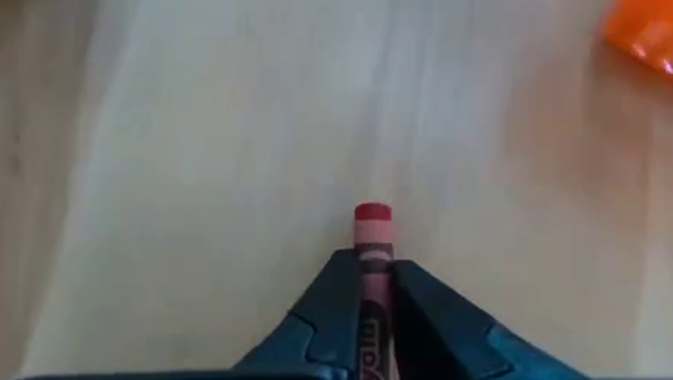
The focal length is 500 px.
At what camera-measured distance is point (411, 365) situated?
84 mm

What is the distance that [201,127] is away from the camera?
0.12 m

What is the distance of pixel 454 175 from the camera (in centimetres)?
11.7

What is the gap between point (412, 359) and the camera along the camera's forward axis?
0.271 feet

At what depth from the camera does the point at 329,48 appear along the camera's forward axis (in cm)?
12.6

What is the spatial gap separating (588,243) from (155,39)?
0.12 meters

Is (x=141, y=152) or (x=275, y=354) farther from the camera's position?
(x=141, y=152)

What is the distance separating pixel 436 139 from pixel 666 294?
0.06 m

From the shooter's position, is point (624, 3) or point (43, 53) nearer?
point (624, 3)

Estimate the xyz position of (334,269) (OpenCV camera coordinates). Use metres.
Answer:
(0.000, 0.015, 0.096)

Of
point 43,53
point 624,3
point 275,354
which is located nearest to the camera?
point 275,354

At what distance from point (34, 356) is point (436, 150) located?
10.4 centimetres

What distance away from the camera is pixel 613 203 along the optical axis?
0.11 meters

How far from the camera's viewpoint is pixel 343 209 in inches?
4.60

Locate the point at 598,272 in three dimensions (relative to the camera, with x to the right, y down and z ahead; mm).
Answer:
(58, 18, 110)

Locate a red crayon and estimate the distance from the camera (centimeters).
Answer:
[369, 261], 10.4 centimeters

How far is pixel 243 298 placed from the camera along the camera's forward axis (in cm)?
11.4

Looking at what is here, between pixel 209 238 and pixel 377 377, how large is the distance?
4.9cm
